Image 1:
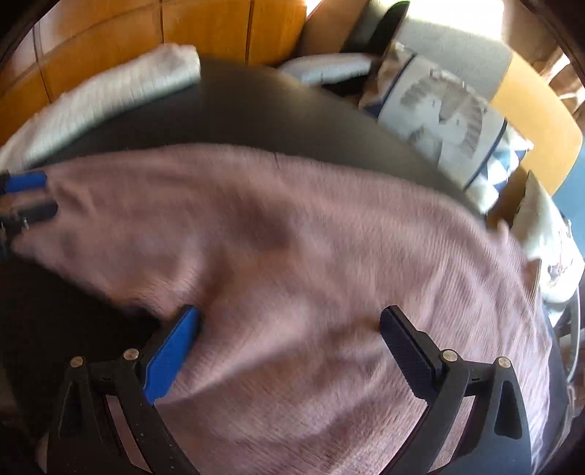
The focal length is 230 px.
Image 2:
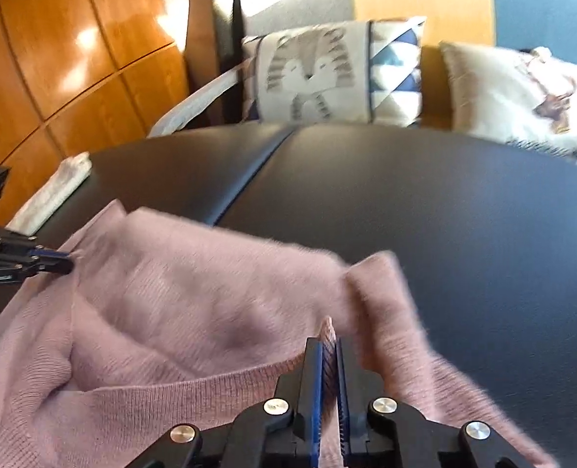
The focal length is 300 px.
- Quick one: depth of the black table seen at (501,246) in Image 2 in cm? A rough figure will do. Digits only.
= 19
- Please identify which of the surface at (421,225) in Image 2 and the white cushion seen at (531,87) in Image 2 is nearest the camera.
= surface at (421,225) in Image 2
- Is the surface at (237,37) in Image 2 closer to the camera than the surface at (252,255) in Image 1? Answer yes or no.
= no
